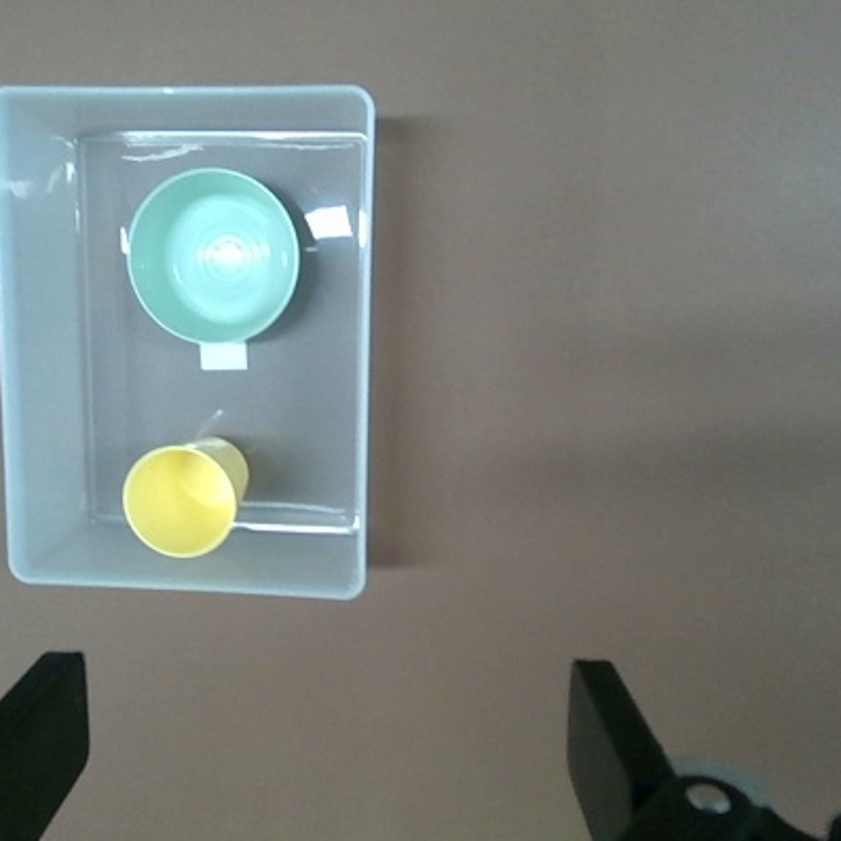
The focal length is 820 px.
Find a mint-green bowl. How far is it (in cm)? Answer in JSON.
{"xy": [214, 250], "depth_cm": 60.7}
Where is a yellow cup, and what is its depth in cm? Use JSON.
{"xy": [187, 491], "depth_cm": 58.2}
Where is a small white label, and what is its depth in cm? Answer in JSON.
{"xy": [218, 356], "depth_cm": 61.8}
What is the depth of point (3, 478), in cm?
63.9
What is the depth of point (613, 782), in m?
0.121
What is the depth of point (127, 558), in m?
0.578
